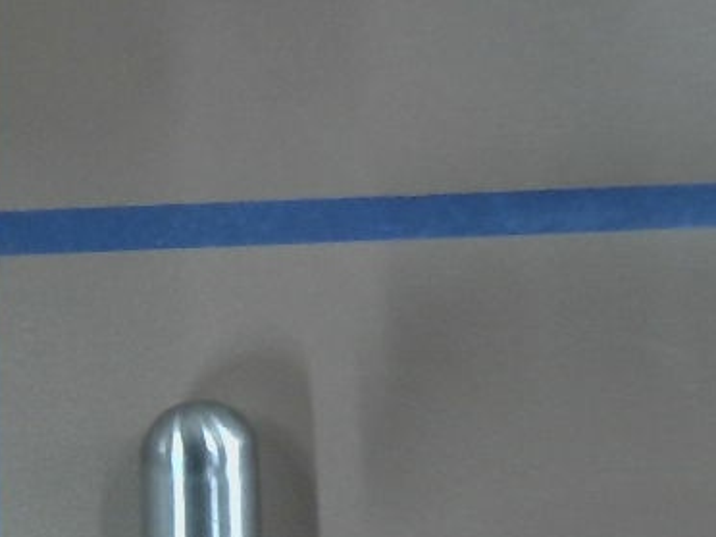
<question>please estimate depth for the surface at (543, 441)
Round it. Tell me briefly.</question>
<answer>Roughly 20 cm from the viewpoint.</answer>
<question>Distance of the surface at (181, 149) from the lens? Round it. Tell me briefly.</question>
<answer>It's roughly 20 cm from the lens.</answer>
<question>Tell me the distance between the camera and the surface at (397, 347). Round it. Tell me briefly.</question>
<answer>Maybe 20 cm.</answer>
